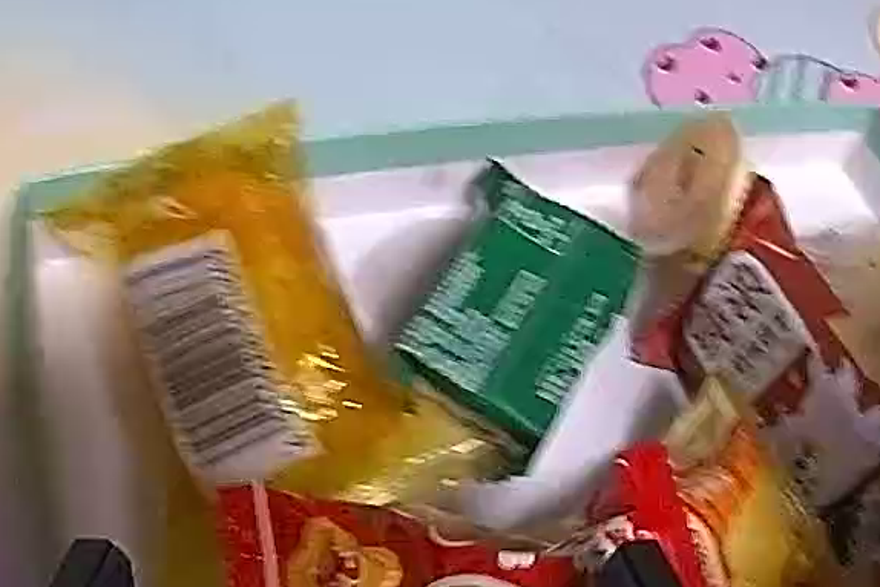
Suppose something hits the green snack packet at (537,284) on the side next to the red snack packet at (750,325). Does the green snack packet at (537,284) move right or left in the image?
left
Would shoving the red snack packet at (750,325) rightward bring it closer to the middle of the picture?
no
